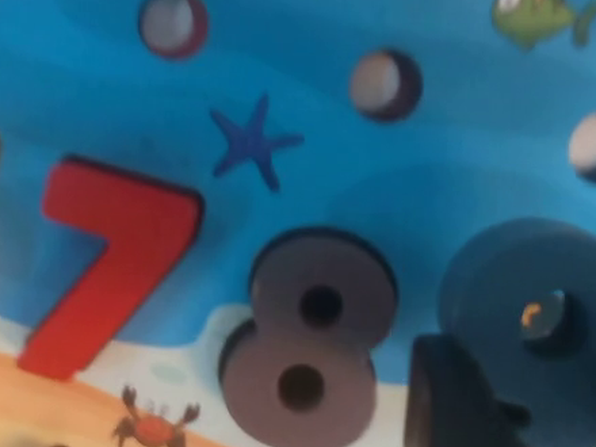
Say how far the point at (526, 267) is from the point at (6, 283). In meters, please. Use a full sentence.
The point at (526, 267) and the point at (6, 283) sit about 0.092 m from each other.

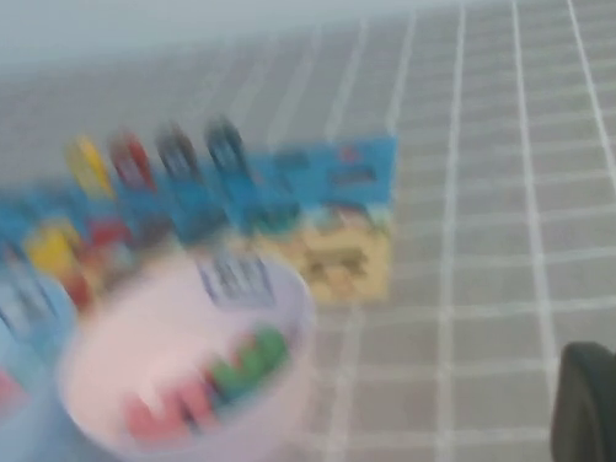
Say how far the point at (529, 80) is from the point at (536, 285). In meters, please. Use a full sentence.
The point at (529, 80) and the point at (536, 285) sit about 0.236 m from each other.

